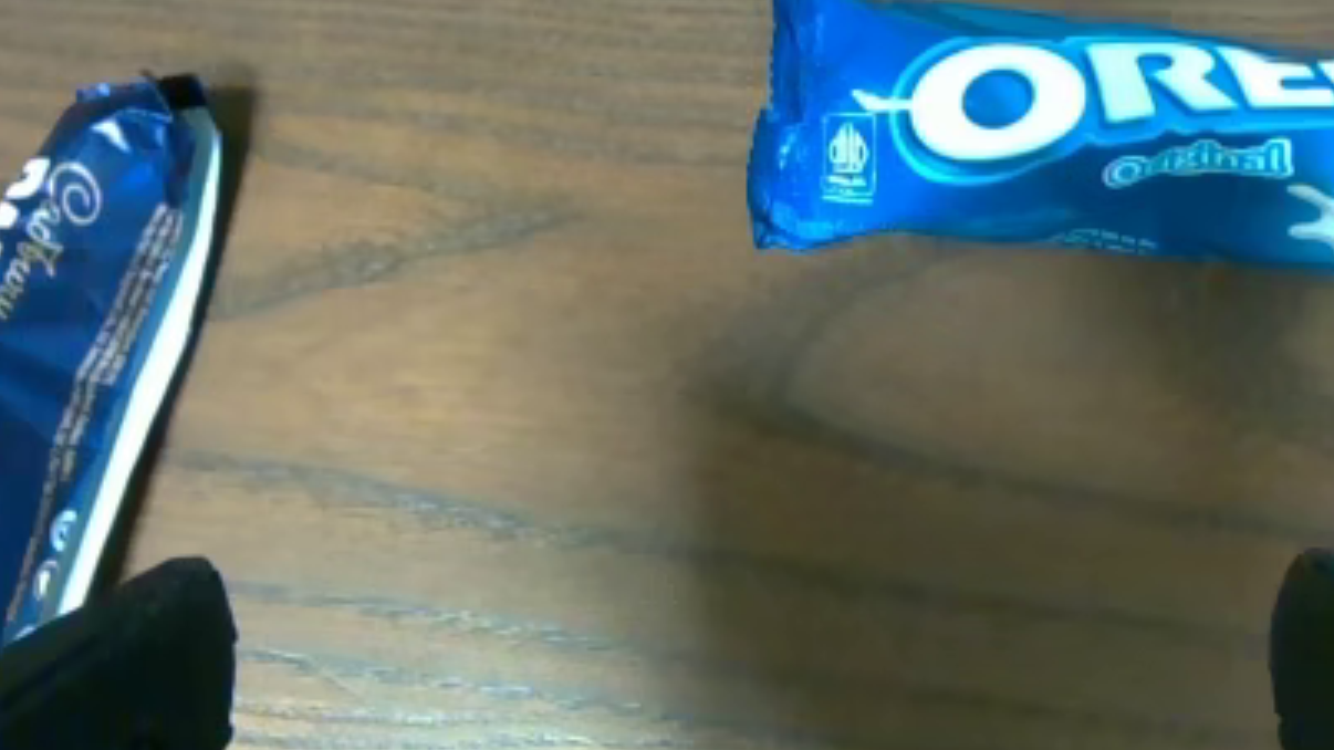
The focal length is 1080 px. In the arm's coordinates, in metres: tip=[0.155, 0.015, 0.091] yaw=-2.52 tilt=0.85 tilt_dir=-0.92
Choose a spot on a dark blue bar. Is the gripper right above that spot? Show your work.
Dark blue bar: pixel (18, 399)
Spot straight below the gripper: (754, 681)
Error right in the picture: about -0.132 m
Error up in the picture: about 0.044 m
Picture right, in the arm's axes = (cos(yaw), sin(yaw)) = (cos(-2.52), sin(-2.52)) = (-0.813, -0.582)
Picture up, in the arm's axes = (-sin(yaw), cos(yaw)) = (0.582, -0.813)
Move = error right * picture right + error up * picture up = -0.132 * (-0.813, -0.582) + 0.044 * (0.582, -0.813) = (0.133, 0.041) m
Goal = tip + move = (0.155, 0.015) + (0.133, 0.041) = (0.288, 0.056) m
Distance to move = sqrt(0.133^2 + 0.041^2) = 0.139 m
Lined up (within 0.02 m)? 0.139 >= 0.02, so no
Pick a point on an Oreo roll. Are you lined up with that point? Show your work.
Oreo roll: pixel (1246, 144)
Spot straight below the gripper: (754, 681)
Error right in the picture: about 0.084 m
Error up in the picture: about 0.084 m
Picture right, in the arm's axes = (cos(yaw), sin(yaw)) = (cos(-2.52), sin(-2.52)) = (-0.813, -0.582)
Picture up, in the arm's axes = (-sin(yaw), cos(yaw)) = (0.582, -0.813)
Move = error right * picture right + error up * picture up = 0.084 * (-0.813, -0.582) + 0.084 * (0.582, -0.813) = (-0.019, -0.117) m
Goal = tip + move = (0.155, 0.015) + (-0.019, -0.117) = (0.136, -0.102) m
Distance to move = sqrt((-0.019)^2 + (-0.117)^2) = 0.119 m
Lined up (within 0.02 m)? 0.119 >= 0.02, so no
